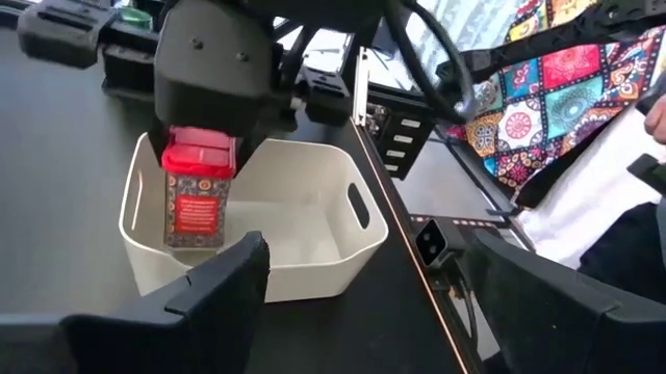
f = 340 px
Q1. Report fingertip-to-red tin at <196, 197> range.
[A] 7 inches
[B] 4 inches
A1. A

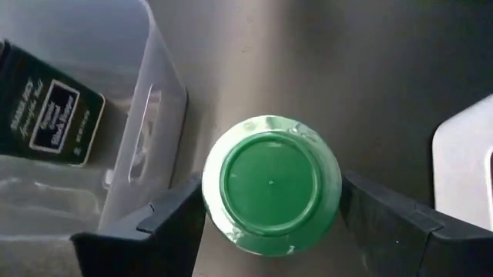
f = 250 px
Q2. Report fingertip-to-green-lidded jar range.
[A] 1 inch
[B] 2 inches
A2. A

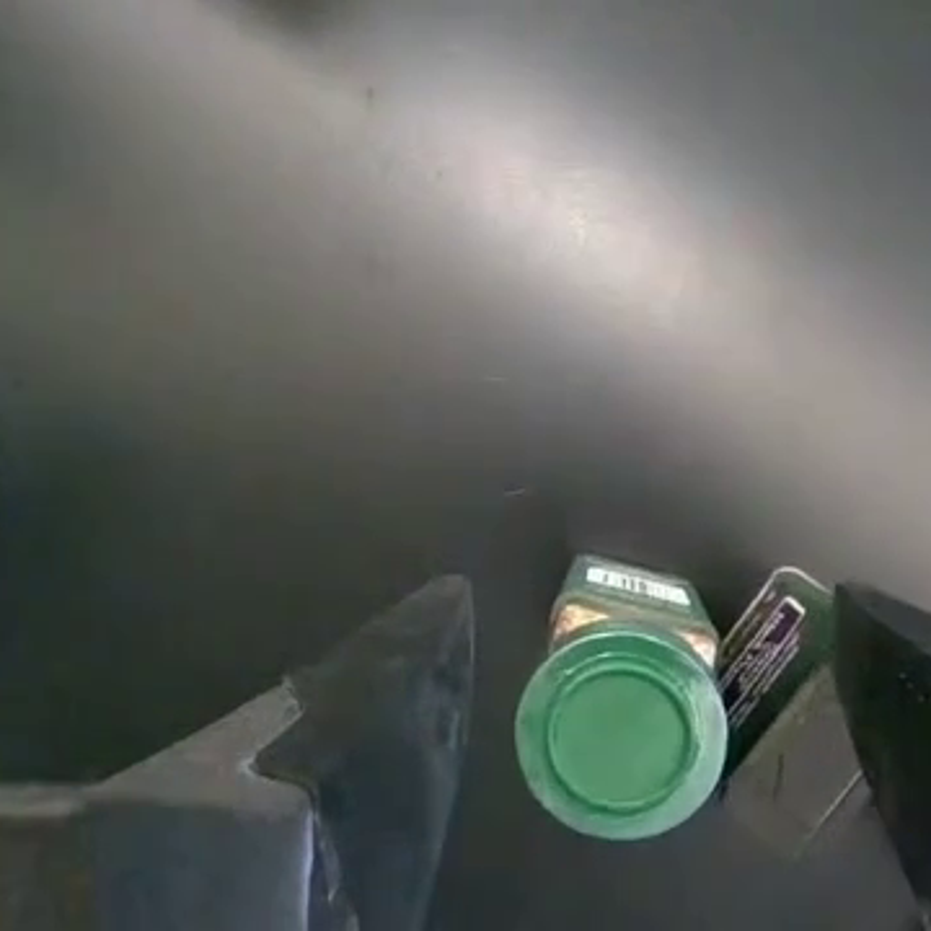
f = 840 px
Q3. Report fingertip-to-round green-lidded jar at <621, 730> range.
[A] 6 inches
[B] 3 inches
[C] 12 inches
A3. B

